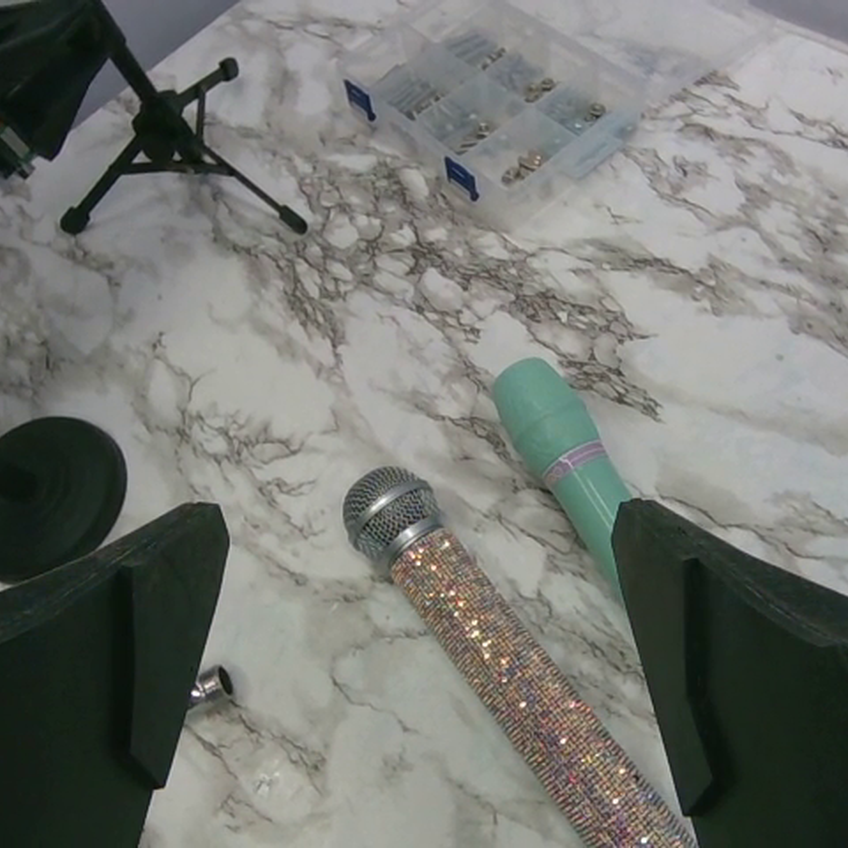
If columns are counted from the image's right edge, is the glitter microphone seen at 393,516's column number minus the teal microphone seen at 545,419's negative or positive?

positive

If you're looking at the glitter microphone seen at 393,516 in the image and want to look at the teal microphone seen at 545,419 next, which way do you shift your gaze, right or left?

right

